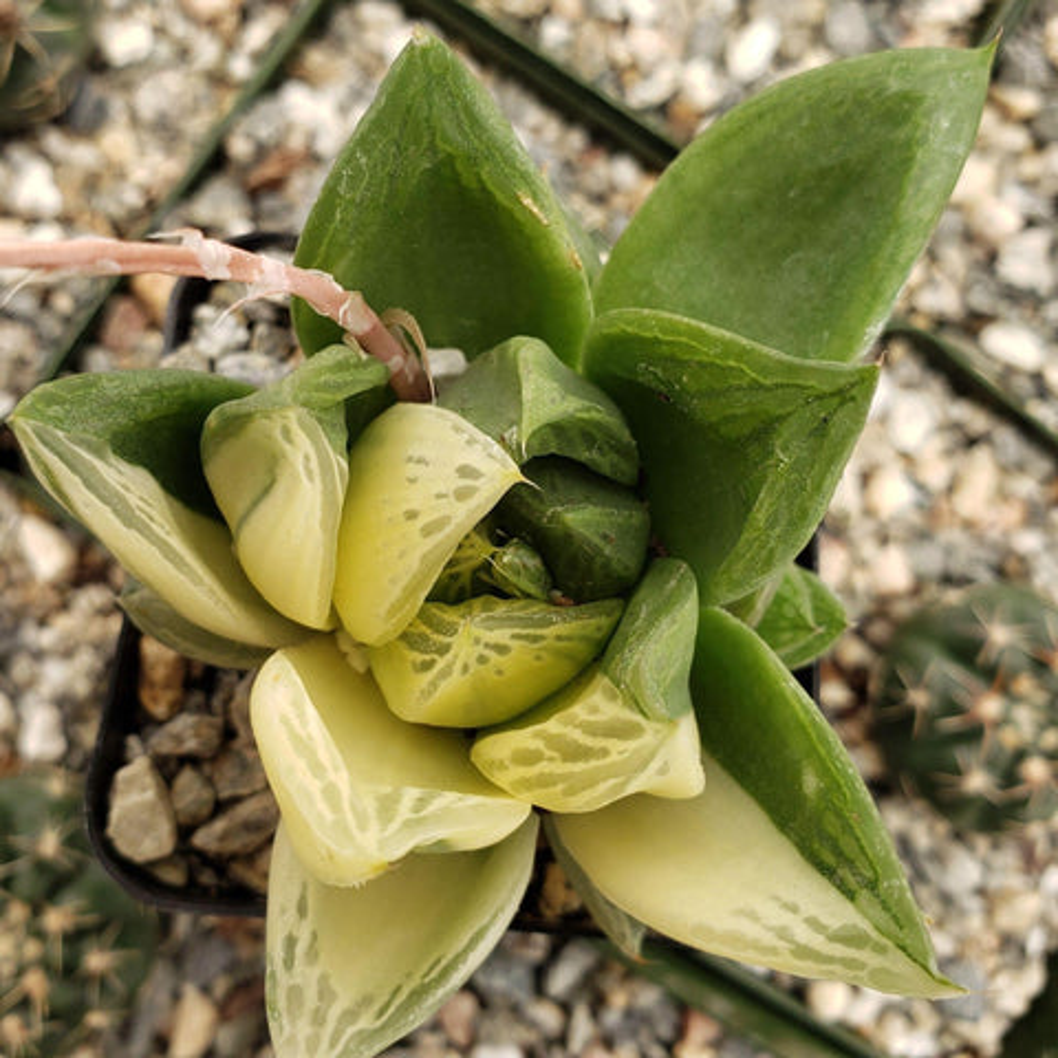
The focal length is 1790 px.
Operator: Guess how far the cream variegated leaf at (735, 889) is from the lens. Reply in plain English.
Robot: The cream variegated leaf at (735, 889) sits about 13.7cm away.
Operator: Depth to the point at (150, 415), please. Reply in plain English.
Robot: Its depth is about 13.5cm.
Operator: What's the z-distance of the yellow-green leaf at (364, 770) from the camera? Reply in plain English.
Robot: Depth: 13.3cm.
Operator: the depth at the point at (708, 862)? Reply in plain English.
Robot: I'd say 13.9cm.
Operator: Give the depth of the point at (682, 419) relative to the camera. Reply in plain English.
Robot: Depth: 14.1cm.
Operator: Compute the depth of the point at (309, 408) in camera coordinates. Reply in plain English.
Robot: About 12.8cm from the camera.
